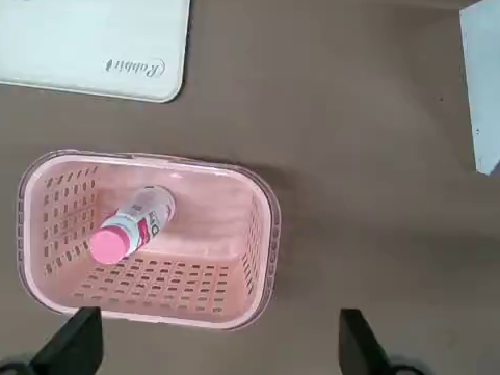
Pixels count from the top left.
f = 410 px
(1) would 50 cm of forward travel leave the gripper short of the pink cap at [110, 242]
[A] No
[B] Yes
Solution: [A] No
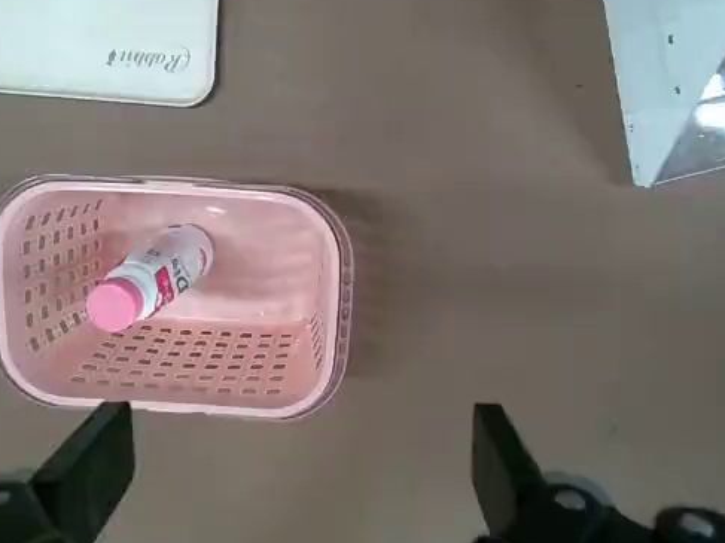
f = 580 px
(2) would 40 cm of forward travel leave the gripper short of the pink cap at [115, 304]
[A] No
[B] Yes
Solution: [A] No
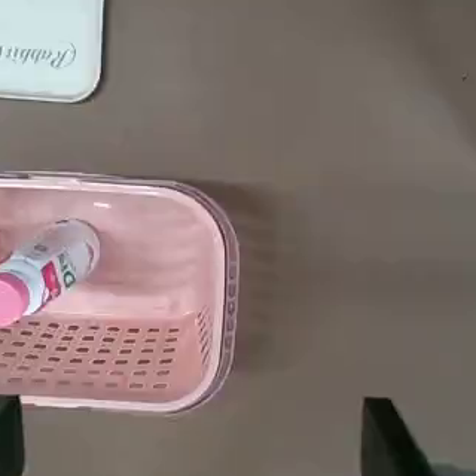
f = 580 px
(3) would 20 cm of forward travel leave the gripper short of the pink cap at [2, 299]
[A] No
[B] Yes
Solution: [B] Yes
